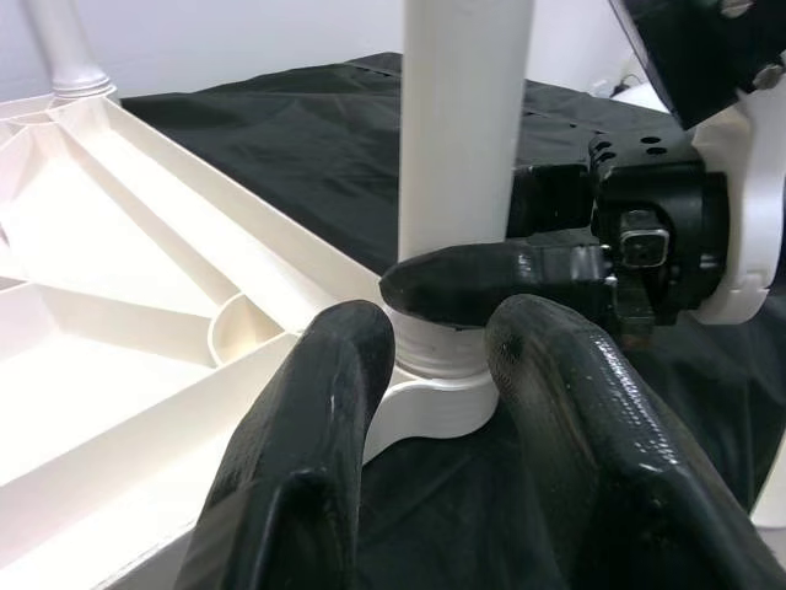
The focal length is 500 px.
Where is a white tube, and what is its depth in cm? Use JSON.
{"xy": [464, 48], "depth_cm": 10.7}
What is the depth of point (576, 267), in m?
0.125
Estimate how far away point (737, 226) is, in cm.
12.9
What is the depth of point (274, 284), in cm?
18.8
